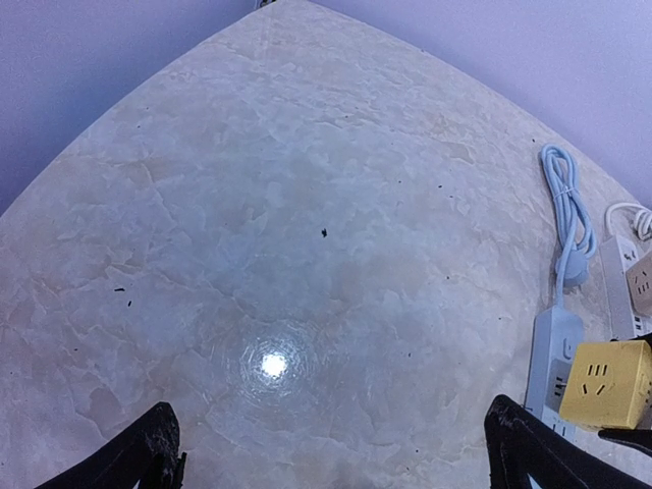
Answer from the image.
> Which would a tape measure from the camera show a bigger reading for, the power strip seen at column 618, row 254 or the yellow plug?
the power strip
> Suppose the picture is shown in a mirror. Does the yellow plug then appear on the right?
no
> Sorting by position in the frame with the lowest in the image listed first, which of the yellow plug or the power strip comes first?
the yellow plug
> Towing the power strip and the yellow plug away from the lens together, is the yellow plug the trailing one?
yes
> Looking at a transparency of this image from the side where it reads correctly, is the yellow plug to the left or right?
right
> Which of the yellow plug or the power strip would a wiper moving downward from the image's top border reach sooner?
the power strip
